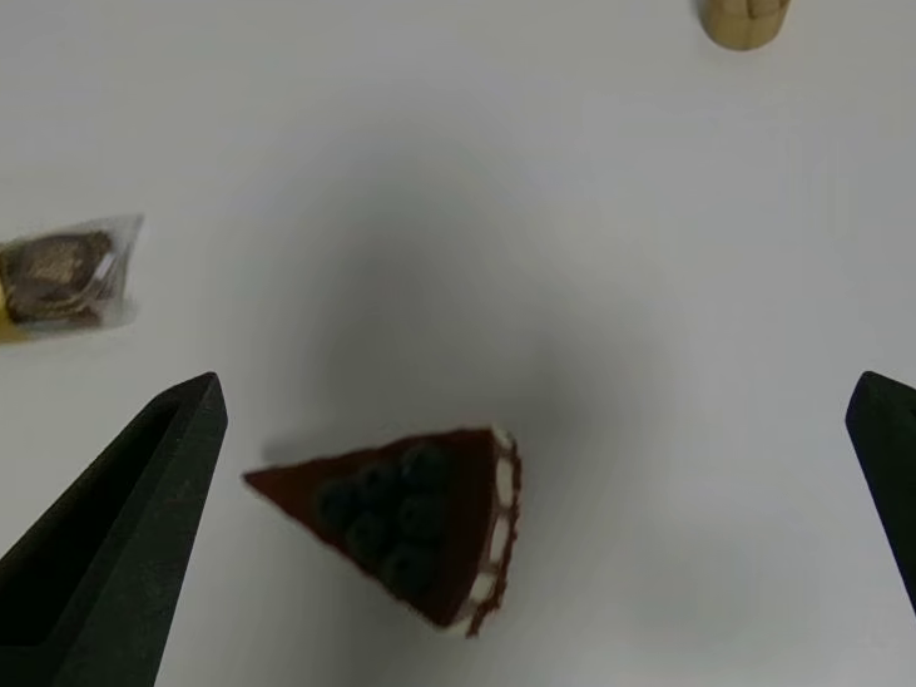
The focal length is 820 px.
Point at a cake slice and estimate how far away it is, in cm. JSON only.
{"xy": [410, 502], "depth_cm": 26.9}
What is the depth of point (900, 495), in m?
0.111
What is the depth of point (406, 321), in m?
0.337
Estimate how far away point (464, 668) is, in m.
0.307
